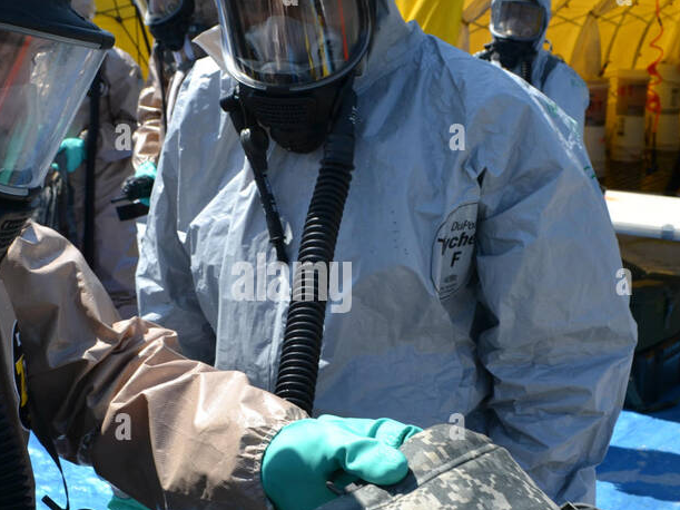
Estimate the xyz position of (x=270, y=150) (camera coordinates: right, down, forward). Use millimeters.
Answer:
(-151, -225, 2231)

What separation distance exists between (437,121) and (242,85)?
417 mm

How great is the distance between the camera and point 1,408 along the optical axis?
4.37 feet

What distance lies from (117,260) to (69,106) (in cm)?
377

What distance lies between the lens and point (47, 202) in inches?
201

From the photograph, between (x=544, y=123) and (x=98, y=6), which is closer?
(x=544, y=123)

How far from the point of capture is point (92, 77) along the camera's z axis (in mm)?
1442

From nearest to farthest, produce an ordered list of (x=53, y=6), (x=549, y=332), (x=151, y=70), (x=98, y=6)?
(x=53, y=6), (x=549, y=332), (x=151, y=70), (x=98, y=6)

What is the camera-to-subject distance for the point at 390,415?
6.75 feet

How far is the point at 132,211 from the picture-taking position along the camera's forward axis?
4830mm

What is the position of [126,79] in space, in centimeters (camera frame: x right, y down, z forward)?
(-111, -91, 532)

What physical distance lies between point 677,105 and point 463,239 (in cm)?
1056

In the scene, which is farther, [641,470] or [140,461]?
[641,470]

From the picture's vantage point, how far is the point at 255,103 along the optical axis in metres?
2.14

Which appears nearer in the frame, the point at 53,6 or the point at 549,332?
the point at 53,6

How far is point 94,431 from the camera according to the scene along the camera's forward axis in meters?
1.49

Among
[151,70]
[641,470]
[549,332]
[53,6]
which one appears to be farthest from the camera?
[151,70]

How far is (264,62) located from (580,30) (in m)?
10.8

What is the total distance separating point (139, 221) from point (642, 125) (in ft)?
25.7

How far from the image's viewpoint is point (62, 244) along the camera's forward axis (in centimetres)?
163

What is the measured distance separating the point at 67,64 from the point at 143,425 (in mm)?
521

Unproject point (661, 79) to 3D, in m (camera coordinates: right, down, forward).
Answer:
(3.65, -1.98, 11.95)

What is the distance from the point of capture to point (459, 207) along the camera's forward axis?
205 cm
